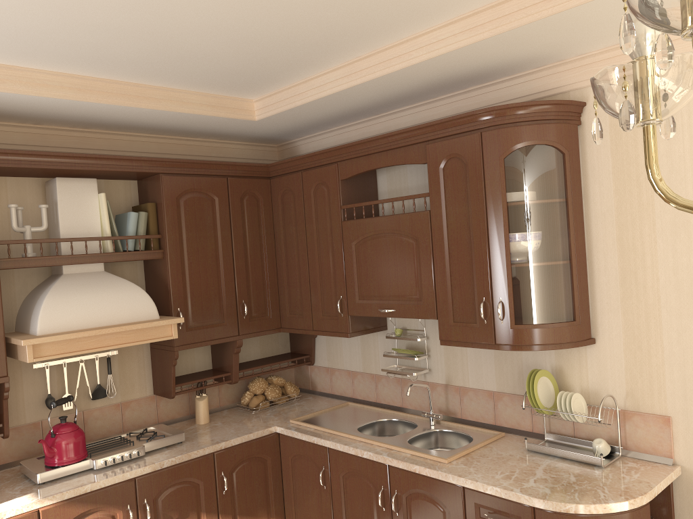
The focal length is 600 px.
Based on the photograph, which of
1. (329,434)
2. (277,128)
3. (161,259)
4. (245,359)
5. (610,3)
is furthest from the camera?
(245,359)

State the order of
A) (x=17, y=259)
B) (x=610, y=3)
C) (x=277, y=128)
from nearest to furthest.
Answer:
(x=610, y=3), (x=17, y=259), (x=277, y=128)

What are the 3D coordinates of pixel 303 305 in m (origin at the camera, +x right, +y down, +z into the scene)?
(-0.25, 0.27, 3.50)

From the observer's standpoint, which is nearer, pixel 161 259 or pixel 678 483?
pixel 678 483

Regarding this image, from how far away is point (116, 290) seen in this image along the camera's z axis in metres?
2.97

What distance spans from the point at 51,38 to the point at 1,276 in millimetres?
1305

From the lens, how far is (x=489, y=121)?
8.24ft

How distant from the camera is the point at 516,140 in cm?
247

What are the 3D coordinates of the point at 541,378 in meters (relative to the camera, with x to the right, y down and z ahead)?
(0.85, 0.52, 2.62)

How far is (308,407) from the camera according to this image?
11.8 feet

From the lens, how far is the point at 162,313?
128 inches

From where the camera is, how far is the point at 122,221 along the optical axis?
320 cm

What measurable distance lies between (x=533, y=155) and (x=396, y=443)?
1.44 metres

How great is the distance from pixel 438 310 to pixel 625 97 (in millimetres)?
2268

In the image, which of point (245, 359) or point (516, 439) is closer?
point (516, 439)

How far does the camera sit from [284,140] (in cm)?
389

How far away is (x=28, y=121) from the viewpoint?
9.58 feet

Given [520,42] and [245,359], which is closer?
[520,42]

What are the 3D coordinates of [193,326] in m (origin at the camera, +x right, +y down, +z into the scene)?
(-0.83, 0.37, 3.28)

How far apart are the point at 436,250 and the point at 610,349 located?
846mm

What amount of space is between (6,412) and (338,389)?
183 centimetres

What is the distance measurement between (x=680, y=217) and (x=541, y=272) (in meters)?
0.55

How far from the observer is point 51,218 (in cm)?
300
